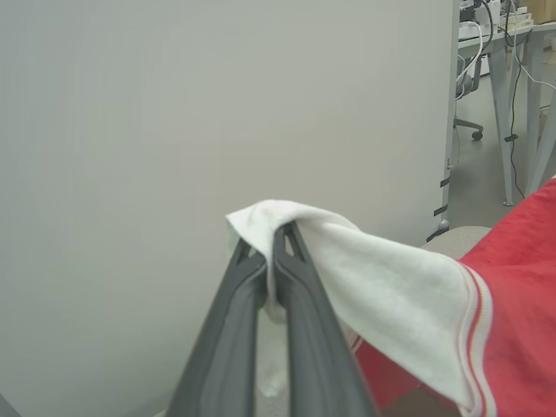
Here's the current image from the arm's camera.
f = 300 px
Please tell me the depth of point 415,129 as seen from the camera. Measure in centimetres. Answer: Roughly 72.4 cm
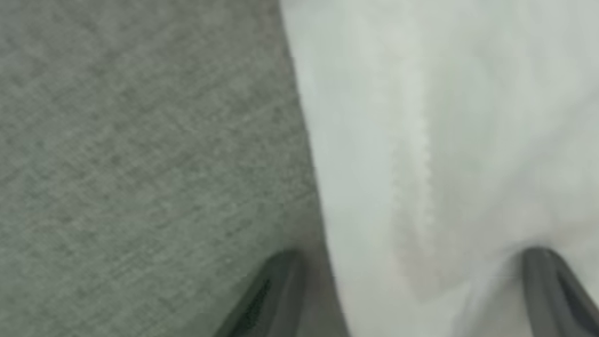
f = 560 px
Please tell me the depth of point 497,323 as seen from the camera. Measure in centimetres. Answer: Roughly 9.1 cm
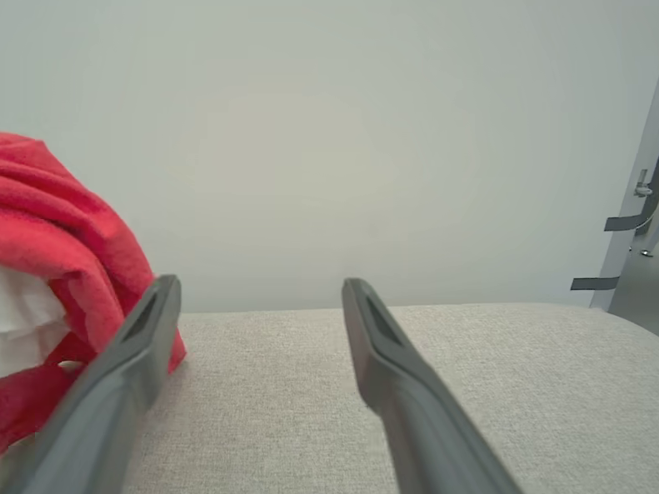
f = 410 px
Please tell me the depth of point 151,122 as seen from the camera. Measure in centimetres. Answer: Roughly 51.9 cm
